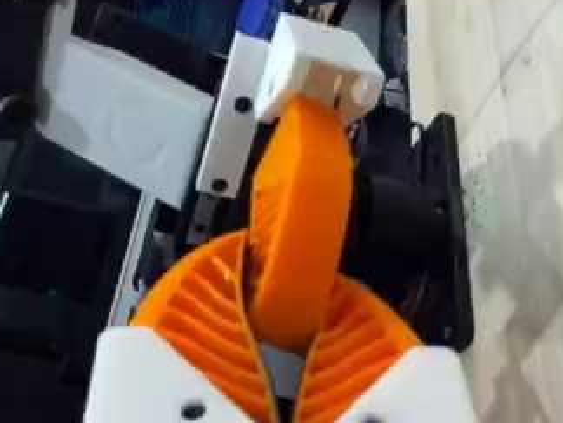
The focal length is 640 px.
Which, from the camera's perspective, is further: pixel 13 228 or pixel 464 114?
pixel 13 228

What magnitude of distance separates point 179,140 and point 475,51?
0.296m

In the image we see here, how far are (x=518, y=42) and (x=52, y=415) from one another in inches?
46.99

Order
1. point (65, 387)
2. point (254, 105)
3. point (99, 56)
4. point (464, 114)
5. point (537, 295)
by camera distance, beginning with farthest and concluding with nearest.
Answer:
point (65, 387)
point (464, 114)
point (537, 295)
point (99, 56)
point (254, 105)

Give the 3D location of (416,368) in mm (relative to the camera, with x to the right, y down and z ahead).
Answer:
(35, 40, 162)

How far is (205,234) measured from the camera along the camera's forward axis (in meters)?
0.313

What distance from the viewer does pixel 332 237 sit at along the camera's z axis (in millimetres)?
185

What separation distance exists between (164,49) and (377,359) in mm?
233

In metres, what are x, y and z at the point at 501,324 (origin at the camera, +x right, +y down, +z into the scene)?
(0.130, 0.067, 0.375)

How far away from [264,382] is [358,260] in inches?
9.97

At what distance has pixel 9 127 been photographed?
12.68 inches

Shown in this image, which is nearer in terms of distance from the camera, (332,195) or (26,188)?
(332,195)

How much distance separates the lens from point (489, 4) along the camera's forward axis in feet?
1.633

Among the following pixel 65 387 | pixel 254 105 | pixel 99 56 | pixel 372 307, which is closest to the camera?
pixel 372 307

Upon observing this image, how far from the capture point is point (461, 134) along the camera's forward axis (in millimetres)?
487

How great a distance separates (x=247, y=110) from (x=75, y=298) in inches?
149.38

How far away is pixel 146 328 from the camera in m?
0.169

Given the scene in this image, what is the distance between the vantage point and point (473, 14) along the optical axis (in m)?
0.522

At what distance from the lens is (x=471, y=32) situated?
51.7 centimetres

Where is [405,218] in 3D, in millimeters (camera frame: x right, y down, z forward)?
(82, 5, 418)

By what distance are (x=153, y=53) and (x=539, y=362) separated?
262 mm

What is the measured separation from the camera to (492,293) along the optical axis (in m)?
0.393

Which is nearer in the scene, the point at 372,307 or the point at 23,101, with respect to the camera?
the point at 372,307
